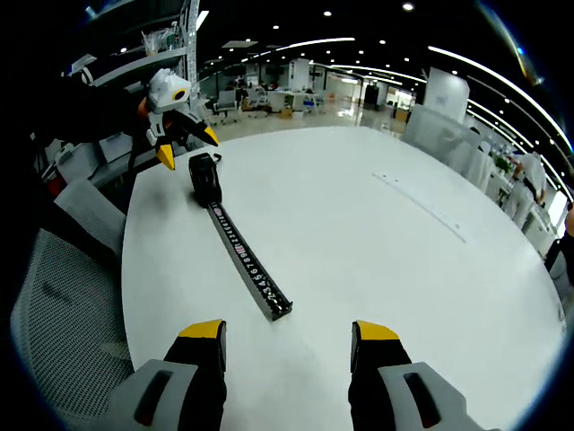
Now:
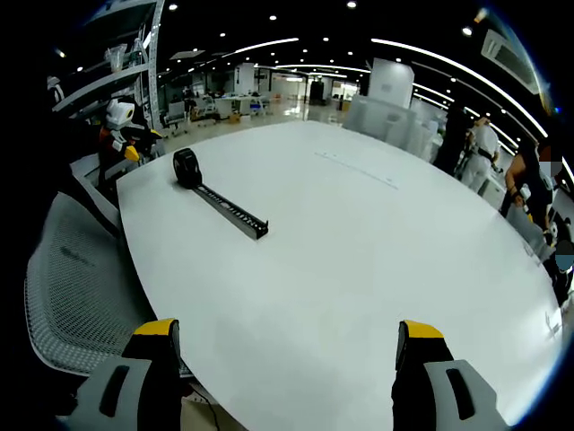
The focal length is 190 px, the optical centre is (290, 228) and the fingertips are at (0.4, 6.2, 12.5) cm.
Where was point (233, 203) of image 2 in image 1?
[251, 250]
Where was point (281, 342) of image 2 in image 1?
out of view
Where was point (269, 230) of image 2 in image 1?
[292, 310]
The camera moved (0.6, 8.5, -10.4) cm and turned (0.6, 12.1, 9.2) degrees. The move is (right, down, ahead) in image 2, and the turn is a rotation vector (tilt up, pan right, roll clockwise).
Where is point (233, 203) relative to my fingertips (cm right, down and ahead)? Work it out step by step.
Same point in image 1: (251, 250)
Lens distortion: small
Without the rotation = (251, 250) rotated by (-0.6, -12.1, -9.2) degrees = (211, 263)
Parallax in y = 263 - 203 = 60 px
Pixels from centre = 263 - 228 = 35 px
Depth = (focal length × move down - pixels from centre × move ahead) / parallax = (190 × 8.5 - 35 × (-10.4)) / 60 = (1615 - (-364)) / 60 = 1979 / 60 = 33.0 cm
Right of the camera ≈ -10.2 cm
Down from the camera ≈ -4.6 cm
Offset = (right, down, depth) - fingertips = (-10.2, -4.6, 33.0) - (0.4, 6.2, 12.5) = (-10.6, -10.8, 20.5) cm
Would closing now pinch that exact spot? no
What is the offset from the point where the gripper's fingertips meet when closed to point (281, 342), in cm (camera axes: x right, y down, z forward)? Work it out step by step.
Same point in image 1: out of view, so can't triangulate
Depth ≈ 17.6 cm
Right of the camera ≈ -1.0 cm
Down from the camera ≈ 12.0 cm
Offset = (right, down, depth) - fingertips = (-1.0, 12.0, 17.6) - (0.4, 6.2, 12.5) = (-1.4, 5.8, 5.1) cm
Would closing now pinch that exact spot? no
